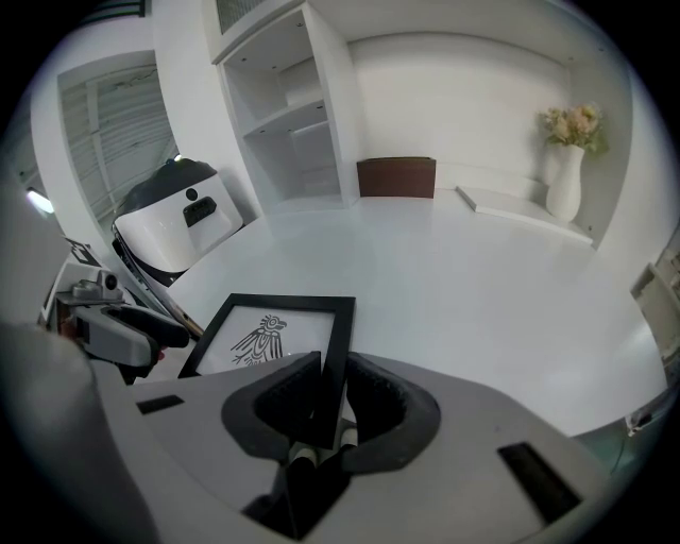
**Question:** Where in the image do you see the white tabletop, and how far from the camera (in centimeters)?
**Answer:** (478,288), 14.5 centimeters

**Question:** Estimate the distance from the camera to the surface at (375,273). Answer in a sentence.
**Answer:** It's roughly 19.2 centimeters from the lens.

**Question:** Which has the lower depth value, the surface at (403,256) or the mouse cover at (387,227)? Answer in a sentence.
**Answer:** The camera can't see the mouse cover from here.

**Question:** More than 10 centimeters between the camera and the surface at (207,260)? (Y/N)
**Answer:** Y

